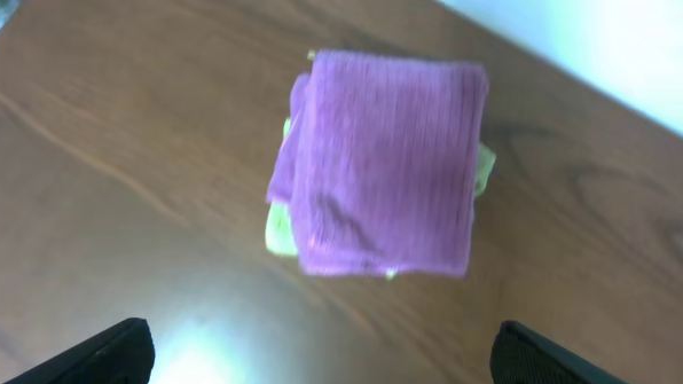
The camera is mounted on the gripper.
side shift to align with the purple cloth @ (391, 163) (cm):
right 5.4
fingertip approach offset of the purple cloth (cm):
19.2
